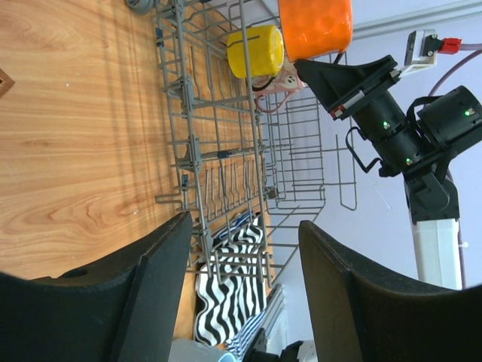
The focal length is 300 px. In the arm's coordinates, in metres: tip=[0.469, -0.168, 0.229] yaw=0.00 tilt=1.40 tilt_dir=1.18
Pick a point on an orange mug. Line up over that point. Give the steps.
Orange mug: pixel (317, 26)
Spot straight below the gripper: (1, 230)
Error right in the image ≈ 0.167 m
Error up in the image ≈ 0.263 m
Image right, in the arm's axes = (cos(yaw), sin(yaw)) = (cos(0.00), sin(0.00)) = (1.000, 0.000)
Image up, in the arm's axes = (-sin(yaw), cos(yaw)) = (0.000, 1.000)
Move = error right · image right + error up · image up = 0.167 · (1.000, 0.000) + 0.263 · (0.000, 1.000) = (0.167, 0.263) m
New position = tip + move = (0.469, -0.168) + (0.167, 0.263) = (0.636, 0.095) m
Distance to move = √(0.167² + 0.263²) = 0.312 m
Lined up before the move (within 0.02 m)? 0.312 ≥ 0.02, so no
